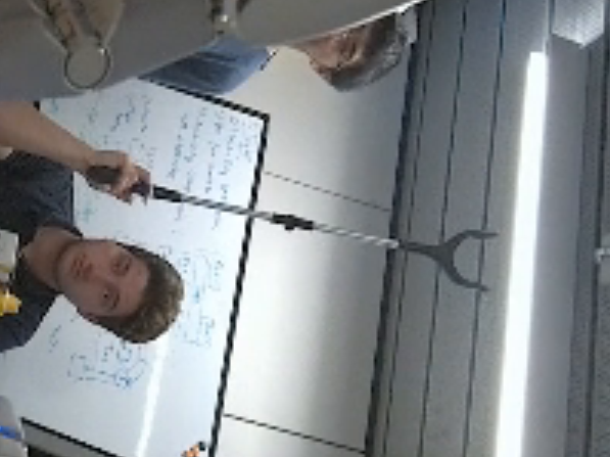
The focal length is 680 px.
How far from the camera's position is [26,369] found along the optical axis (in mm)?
1828

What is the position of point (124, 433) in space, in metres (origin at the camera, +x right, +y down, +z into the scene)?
(-0.514, 0.558, 1.920)

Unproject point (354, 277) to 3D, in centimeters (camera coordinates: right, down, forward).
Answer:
(15.3, 17.7, 273.3)

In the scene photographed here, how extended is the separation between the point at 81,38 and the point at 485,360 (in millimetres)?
2175

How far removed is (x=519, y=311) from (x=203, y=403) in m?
0.858

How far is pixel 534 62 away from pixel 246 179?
0.835m

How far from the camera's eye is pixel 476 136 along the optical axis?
8.748ft

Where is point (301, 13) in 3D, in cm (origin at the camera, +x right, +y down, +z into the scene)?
(-0.4, -5.3, 20.3)

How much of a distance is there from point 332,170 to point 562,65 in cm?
85.5

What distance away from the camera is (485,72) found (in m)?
2.731

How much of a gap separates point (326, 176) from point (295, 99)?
308mm

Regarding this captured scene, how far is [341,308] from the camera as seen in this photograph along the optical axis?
2.673 metres

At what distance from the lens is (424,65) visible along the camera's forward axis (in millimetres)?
3108

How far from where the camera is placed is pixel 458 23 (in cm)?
298.7

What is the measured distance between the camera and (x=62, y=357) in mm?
1889

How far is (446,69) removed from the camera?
2961mm

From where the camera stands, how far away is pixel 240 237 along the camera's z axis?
7.468ft
